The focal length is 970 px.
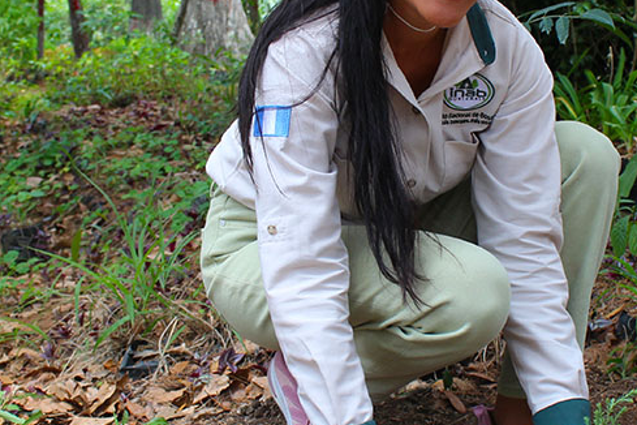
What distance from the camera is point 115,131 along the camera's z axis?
17.7 ft

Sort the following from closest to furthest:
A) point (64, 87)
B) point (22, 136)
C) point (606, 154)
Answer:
1. point (606, 154)
2. point (22, 136)
3. point (64, 87)

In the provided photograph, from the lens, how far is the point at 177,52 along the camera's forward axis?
6969 millimetres

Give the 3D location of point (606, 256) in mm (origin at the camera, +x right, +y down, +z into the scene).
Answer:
(916, 138, 3014)

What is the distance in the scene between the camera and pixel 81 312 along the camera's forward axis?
3.18 meters

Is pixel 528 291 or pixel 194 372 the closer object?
pixel 528 291

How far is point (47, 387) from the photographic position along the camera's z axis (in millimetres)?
2726

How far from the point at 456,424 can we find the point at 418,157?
0.80 m

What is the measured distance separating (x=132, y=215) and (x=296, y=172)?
7.59 feet

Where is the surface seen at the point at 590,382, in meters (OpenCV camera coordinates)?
(0.70, 0.43, 2.44)

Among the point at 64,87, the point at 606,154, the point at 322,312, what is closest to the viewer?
the point at 322,312

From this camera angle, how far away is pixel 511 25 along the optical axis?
199 cm

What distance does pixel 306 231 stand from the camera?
1.72 m

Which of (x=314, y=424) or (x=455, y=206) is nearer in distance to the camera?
(x=314, y=424)

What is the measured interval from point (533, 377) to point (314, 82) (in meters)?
0.70

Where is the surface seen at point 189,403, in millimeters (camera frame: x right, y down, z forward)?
(-332, 496, 2582)

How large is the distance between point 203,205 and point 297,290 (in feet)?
6.65

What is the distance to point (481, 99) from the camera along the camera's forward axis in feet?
6.33

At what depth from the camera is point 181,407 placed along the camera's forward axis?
2.56m

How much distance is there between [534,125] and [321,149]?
47 cm

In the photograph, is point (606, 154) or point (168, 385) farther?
point (168, 385)

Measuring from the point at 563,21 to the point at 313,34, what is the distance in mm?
1787

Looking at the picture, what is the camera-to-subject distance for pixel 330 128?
1.80 m
